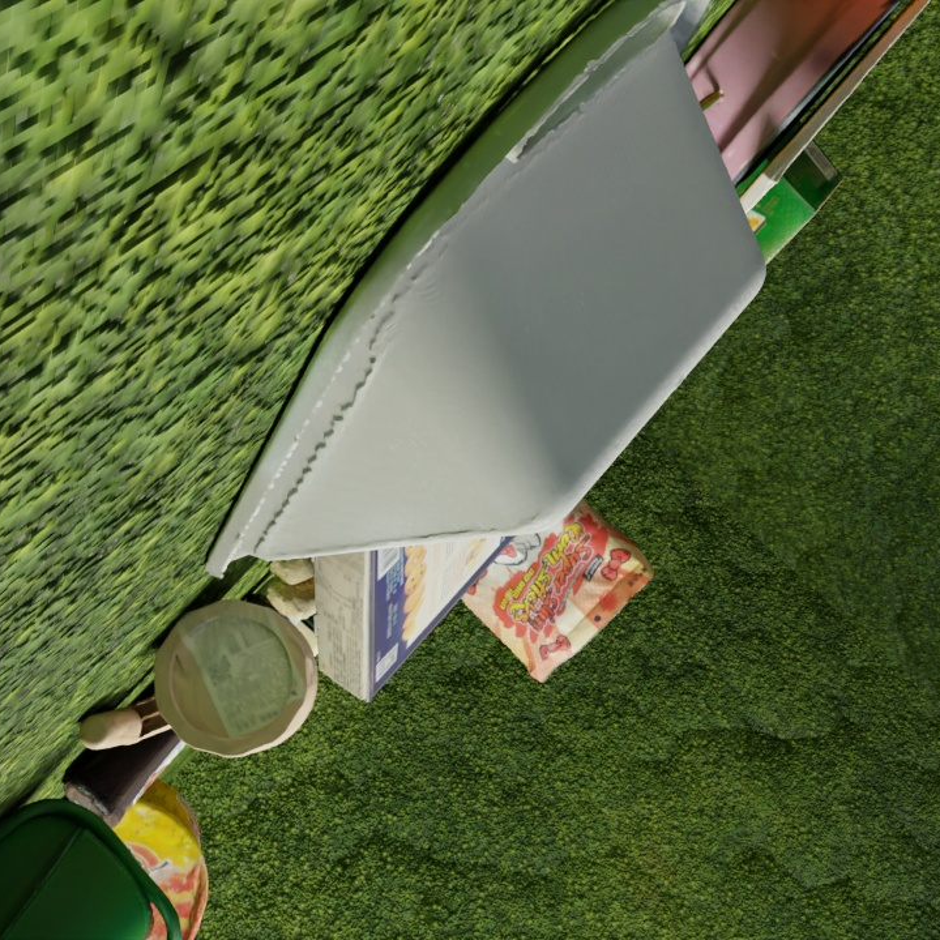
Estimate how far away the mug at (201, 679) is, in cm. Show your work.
Opposite edges: (82, 722), (304, 720)
Real size ≈ 12.0 cm
Size in the image = √((304 − 82)² + (722 − 720)²) = 222 px
Focal length ≈ 1200 px
Depth = focal length × real size ÷ size in the image = 1200 × 12.0 ÷ 222 = 64.9 cm
